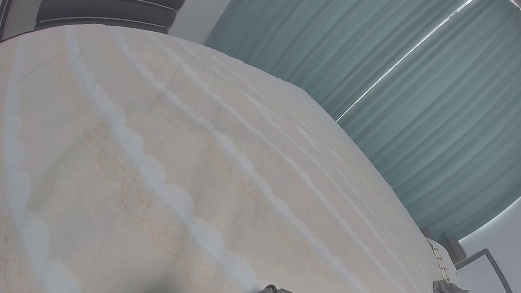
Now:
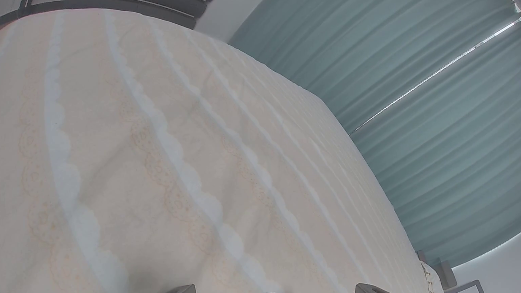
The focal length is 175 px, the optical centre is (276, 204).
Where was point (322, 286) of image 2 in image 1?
[329, 278]
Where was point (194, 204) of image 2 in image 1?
[157, 199]
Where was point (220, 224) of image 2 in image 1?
[191, 219]
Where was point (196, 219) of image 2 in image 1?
[161, 216]
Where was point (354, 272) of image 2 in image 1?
[362, 257]
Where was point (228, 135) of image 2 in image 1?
[198, 123]
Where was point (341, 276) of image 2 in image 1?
[348, 264]
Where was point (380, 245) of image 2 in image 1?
[385, 226]
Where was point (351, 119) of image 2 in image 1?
[338, 104]
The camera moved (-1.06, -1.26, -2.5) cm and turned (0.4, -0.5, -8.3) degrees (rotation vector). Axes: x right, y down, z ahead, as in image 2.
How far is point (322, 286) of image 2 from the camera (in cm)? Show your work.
Match in image 1: (329, 278)
Lens distortion: too large to triangulate
Depth by eye ≈ 17.5 cm
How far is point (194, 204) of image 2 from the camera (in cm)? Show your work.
Match in image 1: (157, 199)
Lens distortion: too large to triangulate
Depth by eye ≈ 11.8 cm
